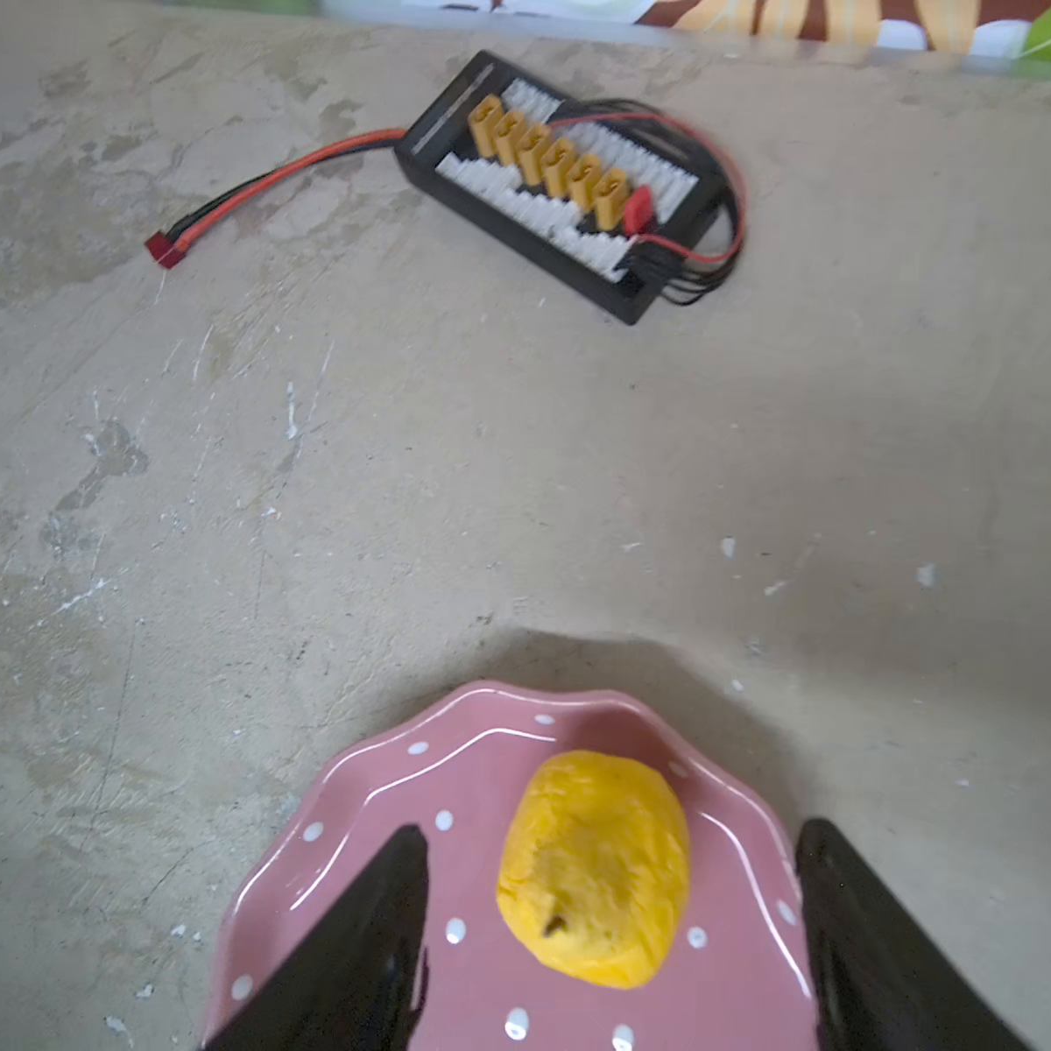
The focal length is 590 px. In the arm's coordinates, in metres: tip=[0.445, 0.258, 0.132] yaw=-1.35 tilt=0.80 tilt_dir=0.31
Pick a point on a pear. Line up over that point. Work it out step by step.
Pear: pixel (595, 868)
Where the gripper would land: (633, 814)
Gap right in the picture ≈ -0.009 m
Gap up in the picture ≈ -0.010 m
Picture right, in the arm's axes = (cos(yaw), sin(yaw)) = (cos(-1.35), sin(-1.35)) = (0.219, -0.976)
Picture up, in the arm's axes = (-sin(yaw), cos(yaw)) = (0.976, 0.219)
Move = gap right · picture right + gap up · picture up = -0.009 · (0.219, -0.976) + (-0.010) · (0.976, 0.219) = (-0.012, 0.007) m
New position = tip + move = (0.445, 0.258) + (-0.012, 0.007) = (0.433, 0.265) m
Length of the move = √((-0.012)² + 0.007²) = 0.014 m
Already lined up (within 0.02 m)? 0.014 < 0.02, so yes
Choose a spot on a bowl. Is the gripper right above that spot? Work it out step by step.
Bowl: pixel (372, 802)
Where the gripper would land: (633, 814)
Gap right in the picture ≈ -0.092 m
Gap up in the picture ≈ -0.002 m
Picture right, in the arm's axes = (cos(yaw), sin(yaw)) = (cos(-1.35), sin(-1.35)) = (0.219, -0.976)
Picture up, in the arm's axes = (-sin(yaw), cos(yaw)) = (0.976, 0.219)
Move = gap right · picture right + gap up · picture up = -0.092 · (0.219, -0.976) + (-0.002) · (0.976, 0.219) = (-0.022, 0.089) m
New position = tip + move = (0.445, 0.258) + (-0.022, 0.089) = (0.423, 0.347) m
Length of the move = √((-0.022)² + 0.089²) = 0.092 m
Lined up (within 0.02 m)? 0.092 ≥ 0.02, so no
